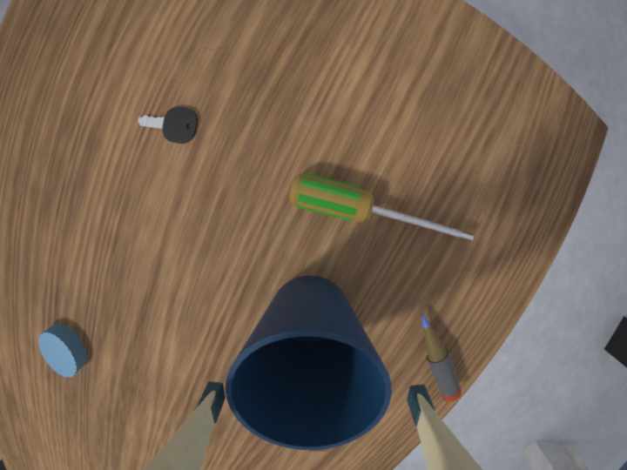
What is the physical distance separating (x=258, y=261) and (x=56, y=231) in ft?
0.61

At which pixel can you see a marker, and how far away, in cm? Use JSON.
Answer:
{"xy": [441, 365], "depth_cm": 22.4}

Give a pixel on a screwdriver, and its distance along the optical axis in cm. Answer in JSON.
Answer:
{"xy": [353, 204], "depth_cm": 19.2}

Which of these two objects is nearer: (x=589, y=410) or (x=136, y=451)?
(x=136, y=451)

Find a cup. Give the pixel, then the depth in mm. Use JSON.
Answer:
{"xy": [308, 371], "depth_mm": 205}

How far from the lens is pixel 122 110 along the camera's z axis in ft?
0.64

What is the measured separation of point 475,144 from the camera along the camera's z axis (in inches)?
7.98

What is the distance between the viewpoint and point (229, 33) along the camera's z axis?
18.5cm

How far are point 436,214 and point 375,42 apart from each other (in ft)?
0.41

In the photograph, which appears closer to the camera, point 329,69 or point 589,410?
point 329,69

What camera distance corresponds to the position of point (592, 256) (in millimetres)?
1153

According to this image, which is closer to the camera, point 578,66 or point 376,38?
point 376,38

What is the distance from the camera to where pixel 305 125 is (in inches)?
7.92

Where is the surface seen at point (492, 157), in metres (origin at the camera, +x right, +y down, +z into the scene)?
(0.129, -0.056, 0.205)

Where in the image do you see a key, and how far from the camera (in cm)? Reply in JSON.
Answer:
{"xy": [174, 124], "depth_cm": 19.7}

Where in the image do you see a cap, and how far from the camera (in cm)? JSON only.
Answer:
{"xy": [63, 350], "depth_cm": 22.5}

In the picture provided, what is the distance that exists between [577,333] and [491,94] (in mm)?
1771

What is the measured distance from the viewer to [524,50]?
18.4 cm

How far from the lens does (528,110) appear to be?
0.20 meters

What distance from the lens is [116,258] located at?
0.733 ft

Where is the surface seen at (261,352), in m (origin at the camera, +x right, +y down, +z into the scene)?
(-0.032, 0.073, 0.190)

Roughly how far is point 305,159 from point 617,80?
71.04 inches
